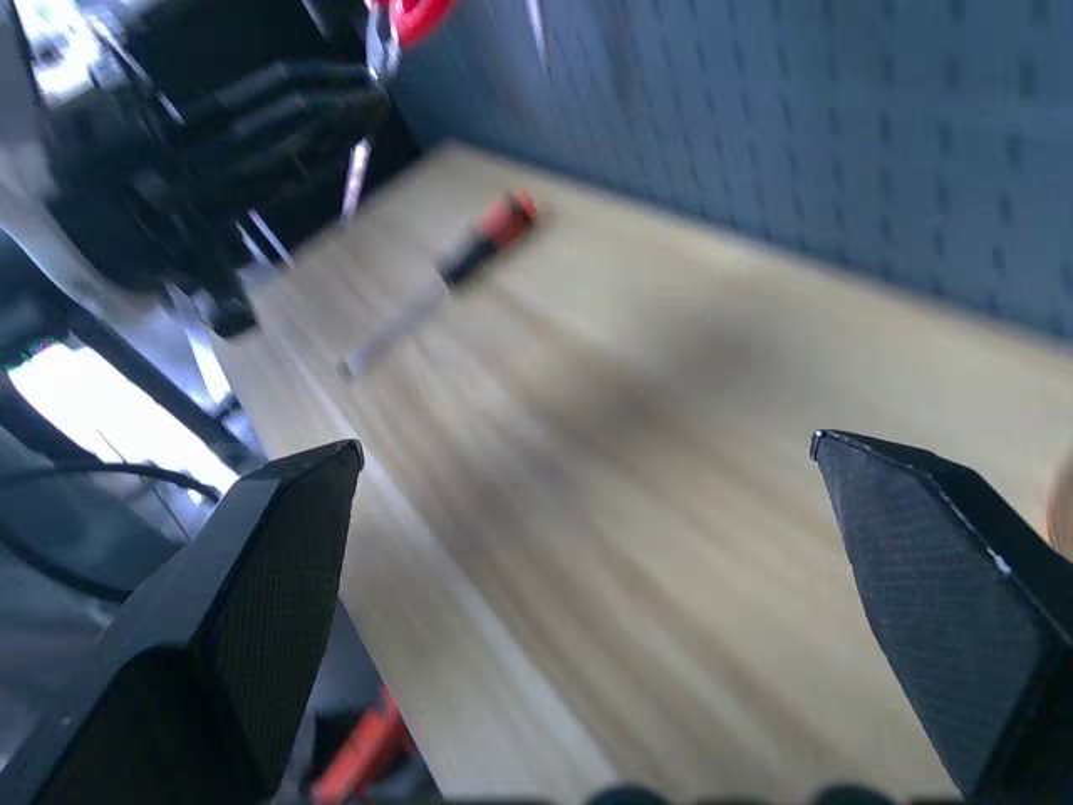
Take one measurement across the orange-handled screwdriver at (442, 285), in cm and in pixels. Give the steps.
Real size ≈ 17.7 cm
Endpoints: (351, 377), (530, 198)
Size in pixels = √((530 - 351)² + (377 - 198)²) = 253 px
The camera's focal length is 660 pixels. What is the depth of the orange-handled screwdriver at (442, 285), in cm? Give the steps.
Depth = focal length × real size / size in pixels = 660 × 17.7 / 253 = 46.2 cm
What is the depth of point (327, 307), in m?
0.517
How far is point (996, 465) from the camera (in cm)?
23.8
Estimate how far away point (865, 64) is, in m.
0.253
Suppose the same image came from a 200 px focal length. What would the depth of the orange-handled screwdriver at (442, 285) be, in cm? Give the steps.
Depth = focal length × real size / size in pixels = 200 × 17.7 / 253 = 14.0 cm
